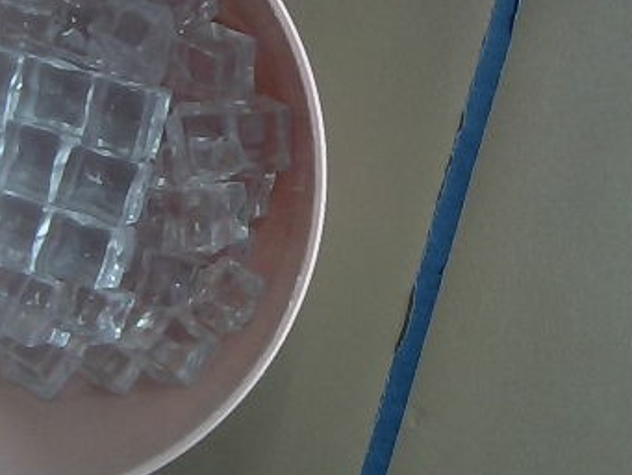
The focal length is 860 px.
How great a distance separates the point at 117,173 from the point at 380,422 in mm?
144

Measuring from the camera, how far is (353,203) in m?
0.341

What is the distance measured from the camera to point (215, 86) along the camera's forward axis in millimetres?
294

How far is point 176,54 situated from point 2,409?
139mm

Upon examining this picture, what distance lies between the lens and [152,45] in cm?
29.0

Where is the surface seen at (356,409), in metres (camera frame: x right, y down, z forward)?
(0.017, 0.068, 0.349)

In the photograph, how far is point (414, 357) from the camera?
345mm

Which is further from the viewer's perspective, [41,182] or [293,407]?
[293,407]

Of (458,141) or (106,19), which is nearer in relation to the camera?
(106,19)

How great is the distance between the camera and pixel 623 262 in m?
0.335

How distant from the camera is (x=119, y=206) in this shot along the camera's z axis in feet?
0.971

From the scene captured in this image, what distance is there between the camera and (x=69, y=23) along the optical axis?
0.293 m

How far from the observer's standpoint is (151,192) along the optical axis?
0.296 m

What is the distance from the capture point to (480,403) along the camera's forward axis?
1.132 ft

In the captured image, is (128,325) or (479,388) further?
(479,388)

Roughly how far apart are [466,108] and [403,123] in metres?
0.026

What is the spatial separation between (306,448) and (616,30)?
206 millimetres

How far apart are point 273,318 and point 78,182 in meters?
0.082

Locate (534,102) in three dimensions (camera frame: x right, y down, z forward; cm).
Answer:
(8.6, -5.3, 33.0)

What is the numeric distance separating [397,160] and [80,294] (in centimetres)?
12.8

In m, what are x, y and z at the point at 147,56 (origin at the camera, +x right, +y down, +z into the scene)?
(-0.057, -0.061, 0.290)
